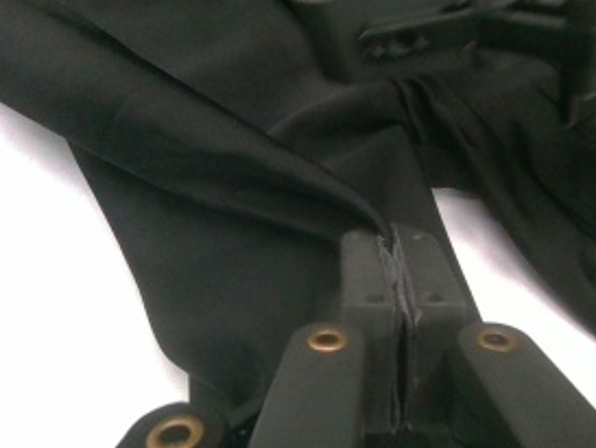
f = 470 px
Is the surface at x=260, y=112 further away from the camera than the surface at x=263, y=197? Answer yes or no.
Yes
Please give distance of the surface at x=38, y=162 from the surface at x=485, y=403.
About 15.1 centimeters apart.
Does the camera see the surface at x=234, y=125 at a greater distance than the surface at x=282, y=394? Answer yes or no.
Yes
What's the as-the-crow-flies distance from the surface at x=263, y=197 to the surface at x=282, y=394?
Just about 8.8 centimeters.
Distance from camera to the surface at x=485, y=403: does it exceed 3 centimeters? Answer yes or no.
Yes
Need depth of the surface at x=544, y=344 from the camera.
16.3 centimeters.
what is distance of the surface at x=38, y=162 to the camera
I'd estimate 15.7 centimeters.
